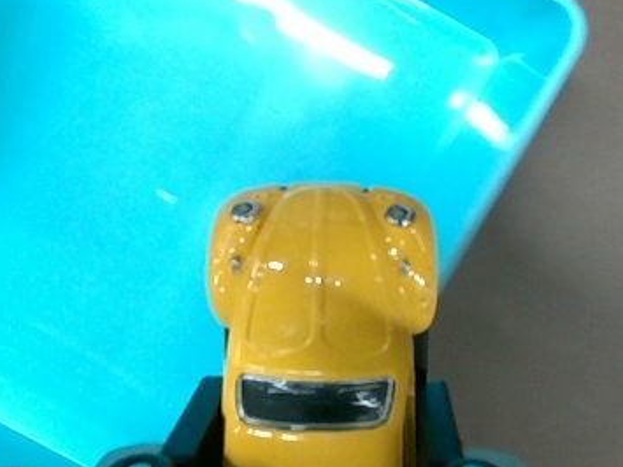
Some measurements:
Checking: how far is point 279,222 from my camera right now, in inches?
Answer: The depth is 5.6 in.
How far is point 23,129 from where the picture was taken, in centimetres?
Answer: 34.6 cm.
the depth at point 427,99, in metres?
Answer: About 0.328 m from the camera.
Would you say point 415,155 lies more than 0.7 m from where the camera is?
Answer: nope
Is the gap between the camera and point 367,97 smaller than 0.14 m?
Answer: nope
